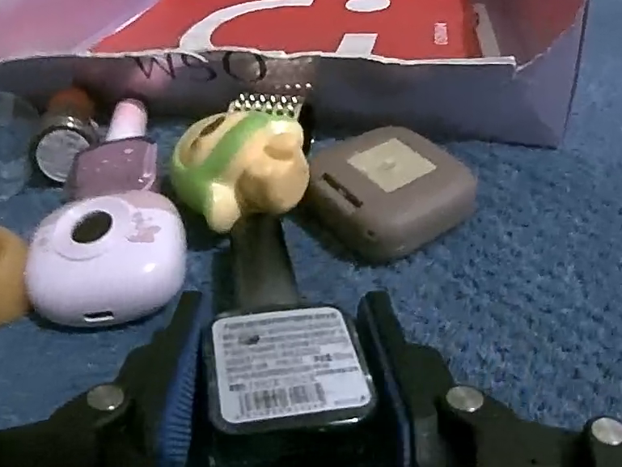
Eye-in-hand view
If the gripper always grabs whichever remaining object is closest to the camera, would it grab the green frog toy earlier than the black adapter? no
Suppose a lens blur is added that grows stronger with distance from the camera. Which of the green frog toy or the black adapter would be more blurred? the green frog toy
